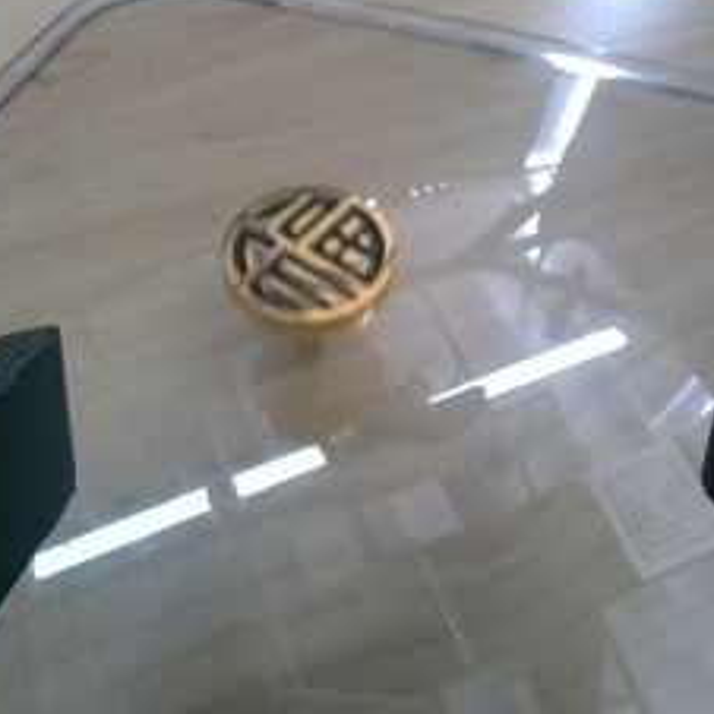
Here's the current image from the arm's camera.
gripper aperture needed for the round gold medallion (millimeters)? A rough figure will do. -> 31
